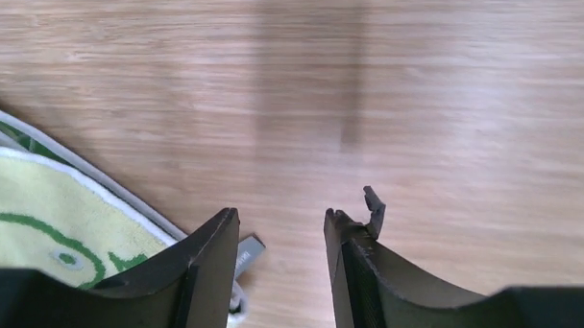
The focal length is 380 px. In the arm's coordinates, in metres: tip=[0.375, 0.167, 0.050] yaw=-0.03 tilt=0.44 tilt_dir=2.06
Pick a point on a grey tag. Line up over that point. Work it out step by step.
Grey tag: pixel (251, 247)
Spot straight below the gripper: (300, 170)
Gap right in the picture: about -0.027 m
Gap up in the picture: about -0.053 m
Picture right, in the arm's axes = (cos(yaw), sin(yaw)) = (cos(-0.03), sin(-0.03)) = (1.000, -0.030)
Picture up, in the arm's axes = (-sin(yaw), cos(yaw)) = (0.030, 1.000)
Move = gap right * picture right + gap up * picture up = -0.027 * (1.000, -0.030) + (-0.053) * (0.030, 1.000) = (-0.029, -0.052) m
New position = tip + move = (0.375, 0.167) + (-0.029, -0.052) = (0.346, 0.115) m
Distance to move = sqrt((-0.029)^2 + (-0.052)^2) = 0.060 m
Lined up before moving (within 0.02 m)? 0.060 >= 0.02, so no
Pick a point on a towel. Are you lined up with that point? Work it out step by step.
Towel: pixel (54, 217)
Spot straight below the gripper: (300, 170)
Gap right in the picture: about -0.154 m
Gap up in the picture: about -0.050 m
Picture right, in the arm's axes = (cos(yaw), sin(yaw)) = (cos(-0.03), sin(-0.03)) = (1.000, -0.030)
Picture up, in the arm's axes = (-sin(yaw), cos(yaw)) = (0.030, 1.000)
Move = gap right * picture right + gap up * picture up = -0.154 * (1.000, -0.030) + (-0.050) * (0.030, 1.000) = (-0.155, -0.045) m
New position = tip + move = (0.375, 0.167) + (-0.155, -0.045) = (0.220, 0.122) m
Distance to move = sqrt((-0.155)^2 + (-0.045)^2) = 0.161 m
Lined up (within 0.02 m)? 0.161 >= 0.02, so no
